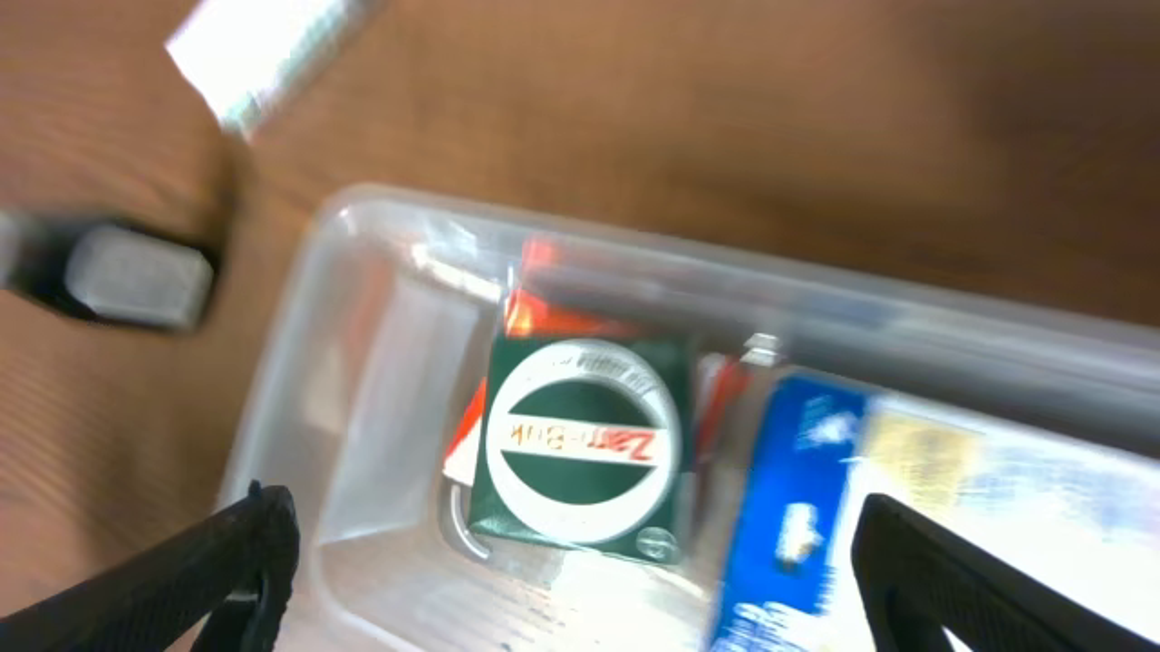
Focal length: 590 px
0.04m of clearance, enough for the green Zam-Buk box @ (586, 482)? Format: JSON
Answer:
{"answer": false}
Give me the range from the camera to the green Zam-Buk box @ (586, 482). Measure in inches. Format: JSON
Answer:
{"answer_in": 6.5}
